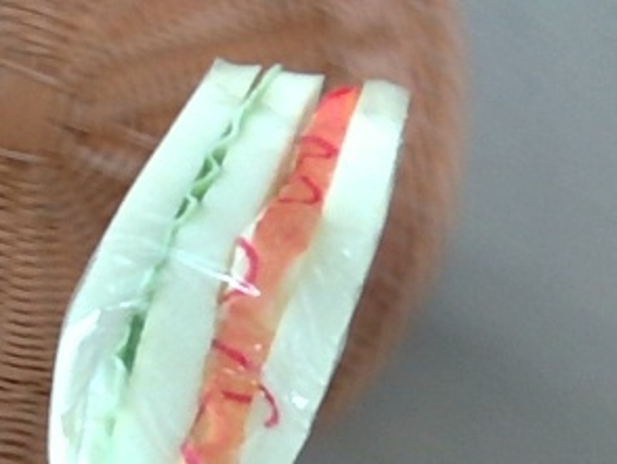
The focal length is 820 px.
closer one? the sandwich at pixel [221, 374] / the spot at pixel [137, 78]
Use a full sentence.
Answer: Weighing the sandwich at pixel [221, 374] against the spot at pixel [137, 78] for camera distance, the nearer is the sandwich at pixel [221, 374].
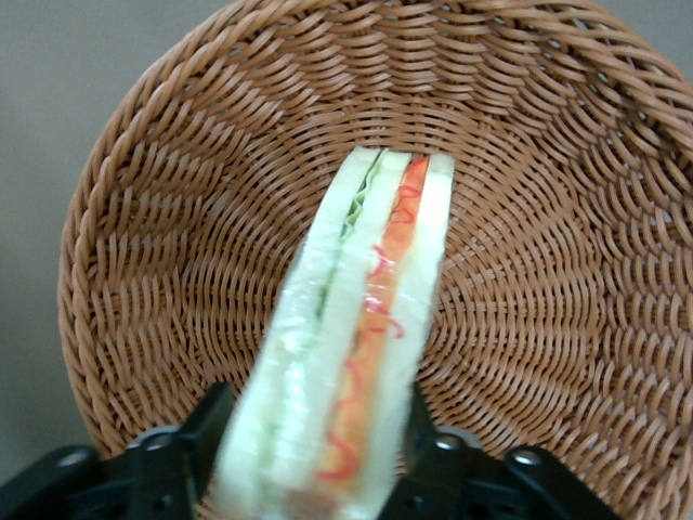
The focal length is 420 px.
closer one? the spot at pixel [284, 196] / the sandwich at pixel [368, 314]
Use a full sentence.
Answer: Weighing the spot at pixel [284, 196] against the sandwich at pixel [368, 314] for camera distance, the nearer is the sandwich at pixel [368, 314].
